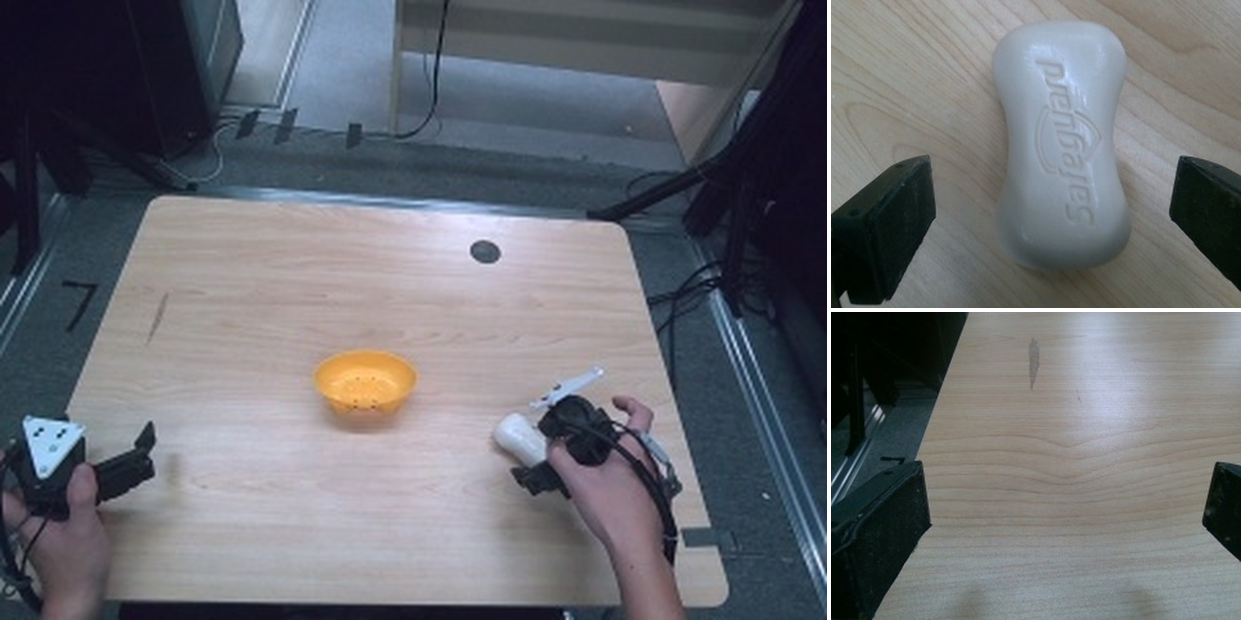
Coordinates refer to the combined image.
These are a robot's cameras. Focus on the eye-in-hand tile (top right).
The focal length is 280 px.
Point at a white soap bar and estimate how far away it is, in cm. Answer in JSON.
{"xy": [1060, 145], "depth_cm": 9.3}
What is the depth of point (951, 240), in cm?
12.4
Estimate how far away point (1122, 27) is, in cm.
12.5
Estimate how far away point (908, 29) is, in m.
0.128
